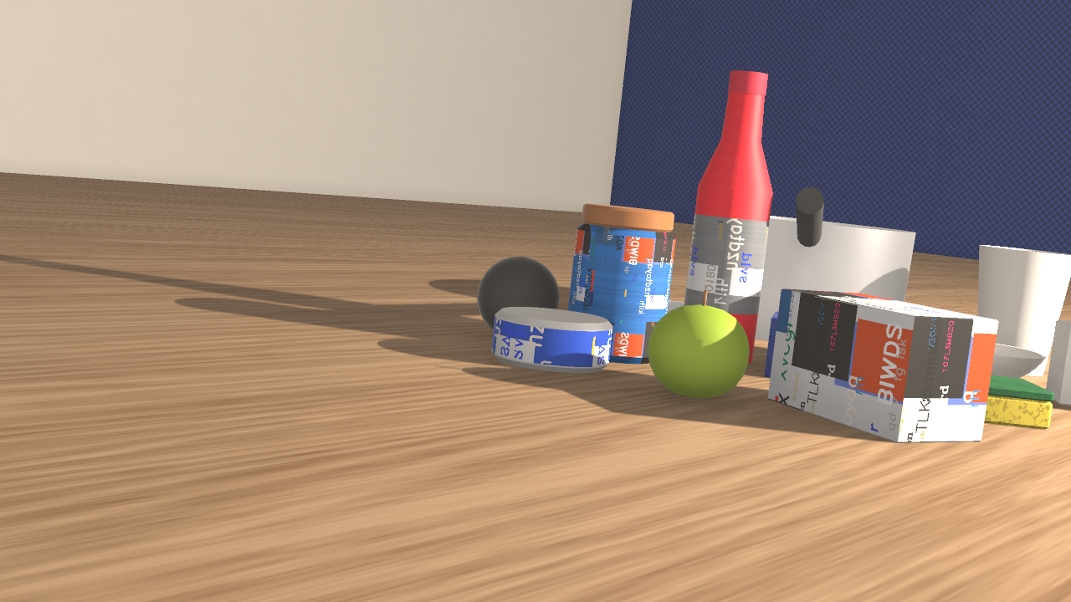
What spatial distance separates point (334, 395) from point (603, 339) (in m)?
0.236

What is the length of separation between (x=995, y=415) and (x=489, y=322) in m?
0.380

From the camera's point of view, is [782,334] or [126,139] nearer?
[782,334]

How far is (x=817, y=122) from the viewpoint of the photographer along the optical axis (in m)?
4.423

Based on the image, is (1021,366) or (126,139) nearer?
(1021,366)

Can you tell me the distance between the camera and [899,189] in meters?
4.224

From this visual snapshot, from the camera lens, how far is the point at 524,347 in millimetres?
827

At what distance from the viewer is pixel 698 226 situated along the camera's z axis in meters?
0.963

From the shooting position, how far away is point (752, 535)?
478 millimetres

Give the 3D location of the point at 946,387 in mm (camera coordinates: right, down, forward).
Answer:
(243, 51, 711)

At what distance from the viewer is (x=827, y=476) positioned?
596mm

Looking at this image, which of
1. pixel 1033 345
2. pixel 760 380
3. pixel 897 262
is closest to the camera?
pixel 760 380

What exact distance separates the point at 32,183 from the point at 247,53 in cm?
106.0

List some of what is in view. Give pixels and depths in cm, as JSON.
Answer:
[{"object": "jar", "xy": [623, 273], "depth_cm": 88.6}, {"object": "bottle", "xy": [734, 211], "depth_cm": 94.3}]

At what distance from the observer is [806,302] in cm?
77.6

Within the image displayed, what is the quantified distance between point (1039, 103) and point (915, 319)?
3584 mm

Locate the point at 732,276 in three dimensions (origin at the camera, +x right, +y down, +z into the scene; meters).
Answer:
(0.155, -0.019, 0.948)

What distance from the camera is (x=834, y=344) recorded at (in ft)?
2.461
